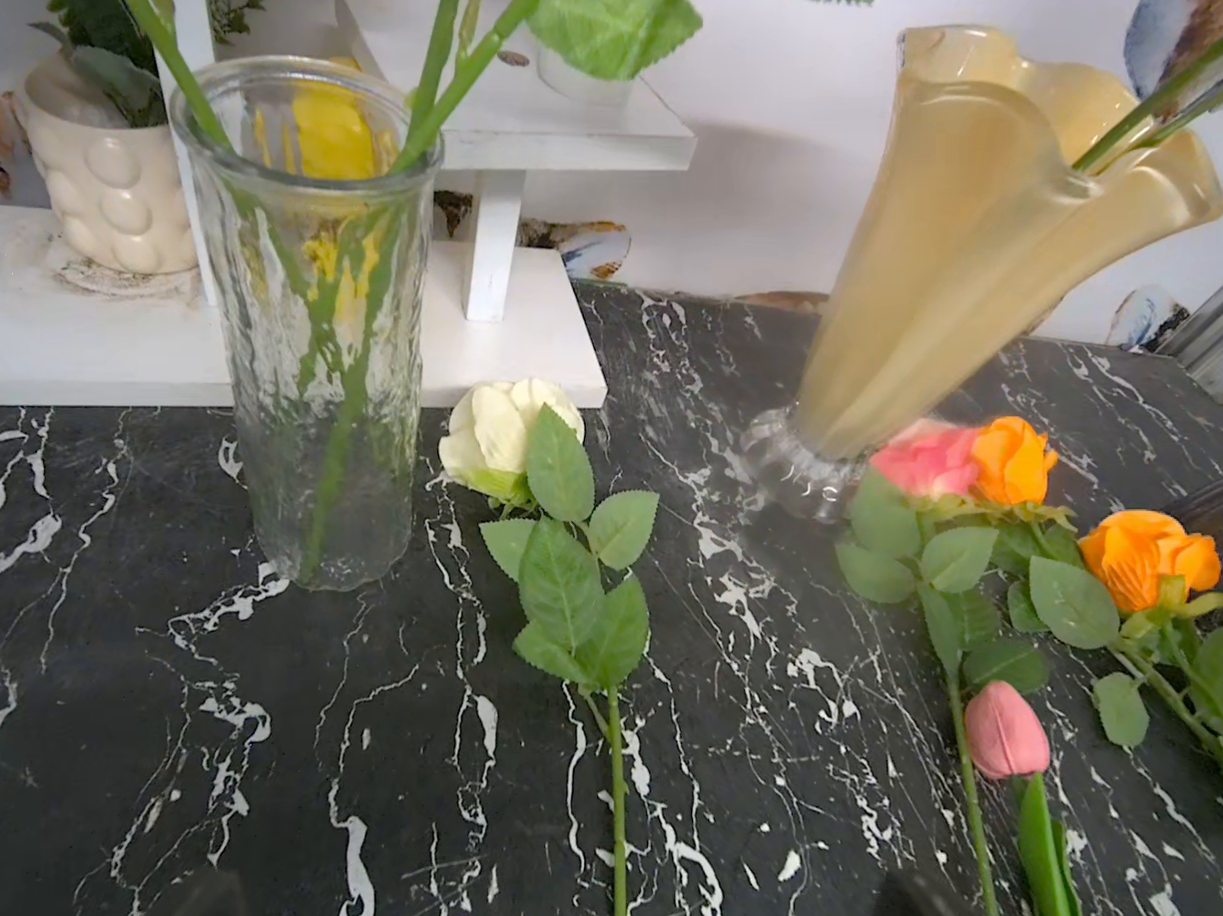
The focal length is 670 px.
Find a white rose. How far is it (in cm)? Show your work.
Location: (481, 451)
Endpoints: (462, 484), (552, 384)
Span in the image = sqrt((552 - 462)**2 + (484 - 384)**2) = 135 px
Actual span ~ 7.5 cm
Distance from the camera = focal length * actual span / span in the image = 670 * 7.5 / 135 = 37.2 cm
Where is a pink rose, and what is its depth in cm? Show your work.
Location: (927, 463)
Endpoints: (873, 458), (973, 458)
Span in the image = 973 - 873 = 100 px
Actual span ~ 6.3 cm
Distance from the camera = focal length * actual span / span in the image = 670 * 6.3 / 100 = 42.2 cm
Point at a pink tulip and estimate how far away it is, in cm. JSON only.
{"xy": [1000, 721], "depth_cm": 33.7}
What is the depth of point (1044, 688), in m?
0.400
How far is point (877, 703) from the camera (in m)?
0.365
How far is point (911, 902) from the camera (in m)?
0.091
